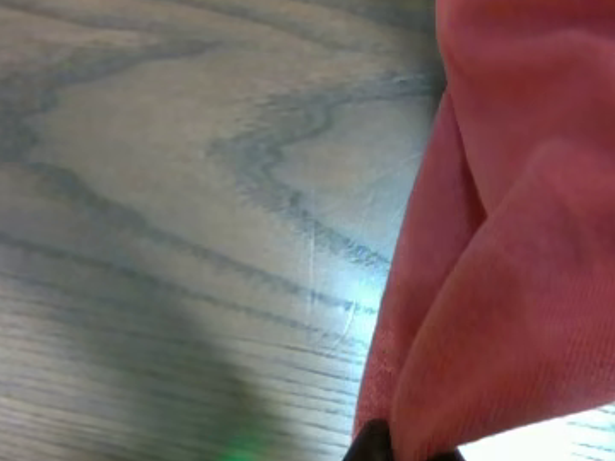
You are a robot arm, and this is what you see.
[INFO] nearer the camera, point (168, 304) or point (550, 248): Point (550, 248)
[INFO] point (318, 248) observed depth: 180 mm
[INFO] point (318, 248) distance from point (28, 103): 105 mm
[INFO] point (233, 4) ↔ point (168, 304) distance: 104 mm
